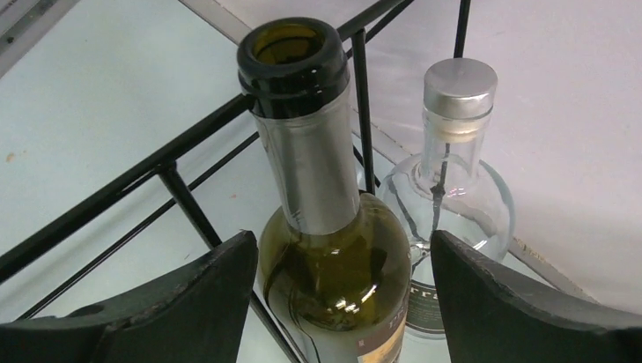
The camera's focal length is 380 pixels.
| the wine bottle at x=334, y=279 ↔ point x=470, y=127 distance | 9.7 cm |
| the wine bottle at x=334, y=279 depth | 15.2 cm |
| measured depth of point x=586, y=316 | 6.1 cm |
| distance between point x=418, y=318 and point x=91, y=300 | 22.8 cm |
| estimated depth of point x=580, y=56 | 22.8 cm |
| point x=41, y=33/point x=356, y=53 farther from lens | Point x=41, y=33 |
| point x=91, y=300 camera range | 26.5 cm |
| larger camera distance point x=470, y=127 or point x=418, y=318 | Point x=418, y=318 |
